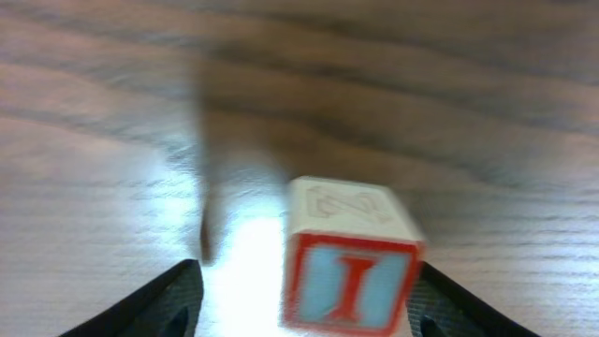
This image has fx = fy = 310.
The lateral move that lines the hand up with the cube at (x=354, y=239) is 12 mm to the right.
